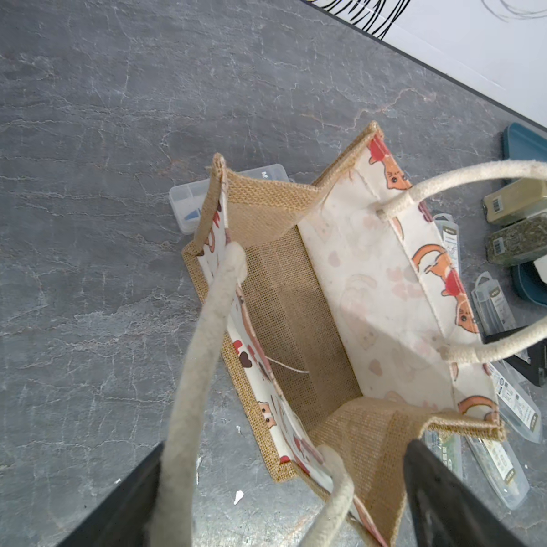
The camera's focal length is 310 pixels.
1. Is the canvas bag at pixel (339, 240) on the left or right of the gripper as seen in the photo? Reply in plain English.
With the gripper as reference, the canvas bag at pixel (339, 240) sits to the right.
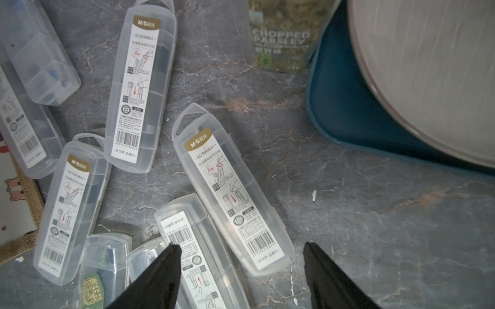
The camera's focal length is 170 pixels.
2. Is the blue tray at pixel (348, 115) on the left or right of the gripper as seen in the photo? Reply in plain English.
With the gripper as reference, the blue tray at pixel (348, 115) sits to the right.
